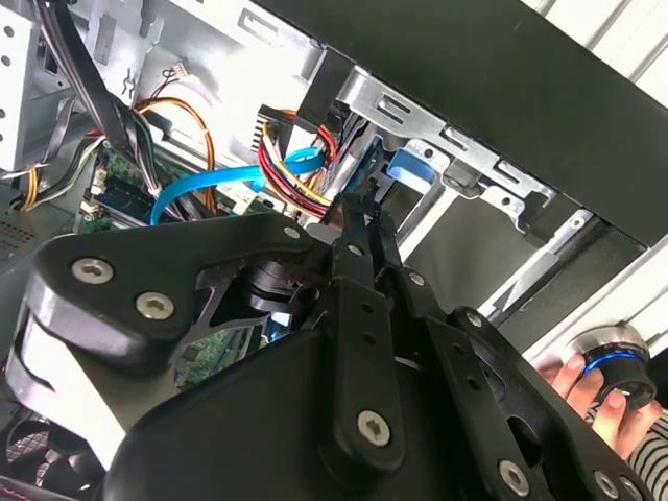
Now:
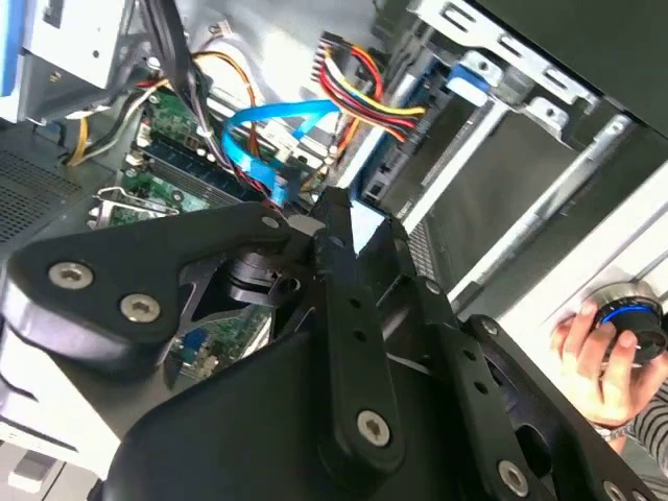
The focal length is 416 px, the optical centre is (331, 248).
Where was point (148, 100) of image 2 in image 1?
[102, 145]
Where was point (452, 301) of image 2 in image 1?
hidden
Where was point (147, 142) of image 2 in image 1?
[101, 190]
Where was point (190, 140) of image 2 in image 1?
hidden
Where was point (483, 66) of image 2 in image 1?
[428, 153]
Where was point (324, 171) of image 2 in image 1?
hidden
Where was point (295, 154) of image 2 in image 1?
[260, 199]
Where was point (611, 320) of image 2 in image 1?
[598, 367]
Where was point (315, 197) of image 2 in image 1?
hidden
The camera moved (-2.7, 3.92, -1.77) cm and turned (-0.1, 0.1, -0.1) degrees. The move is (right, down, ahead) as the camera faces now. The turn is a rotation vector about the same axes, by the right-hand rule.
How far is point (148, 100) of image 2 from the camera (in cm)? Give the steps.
Match in image 1: (102, 145)
Lens distortion: small
Corrected for the turn = (102, 145) rotated by (0.1, -0.1, 0.1) degrees = (101, 144)
Disparity in x = 101 - 148 = -47 px
Pixels from centre = 101 - 331 = -230 px
Depth = (focal length * move right - pixels from centre * move ahead) / disparity = (416 * (-2.7) - (-230) * (-1.77)) / (-47) = (-1123.2 - 407.1) / (-47) = -1530.3 / (-47) = 32.6 cm
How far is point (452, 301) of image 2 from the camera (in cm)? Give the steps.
Match in image 1: hidden, so can't triangulate
Depth: about 21.7 cm
